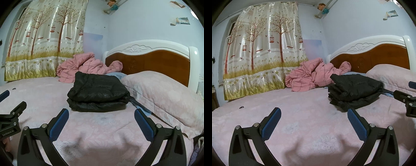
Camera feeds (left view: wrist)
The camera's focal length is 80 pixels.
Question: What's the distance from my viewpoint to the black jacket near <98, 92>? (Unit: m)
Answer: Approximately 0.328 meters.

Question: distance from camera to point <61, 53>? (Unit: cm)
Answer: The depth is 107.7 centimeters.

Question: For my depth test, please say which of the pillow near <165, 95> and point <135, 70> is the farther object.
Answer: point <135, 70>

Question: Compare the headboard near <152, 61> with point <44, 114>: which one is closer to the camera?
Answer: That would be point <44, 114>.

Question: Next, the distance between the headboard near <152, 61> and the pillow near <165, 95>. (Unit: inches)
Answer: 21.3 inches or so.

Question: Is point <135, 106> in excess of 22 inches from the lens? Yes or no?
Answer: No.

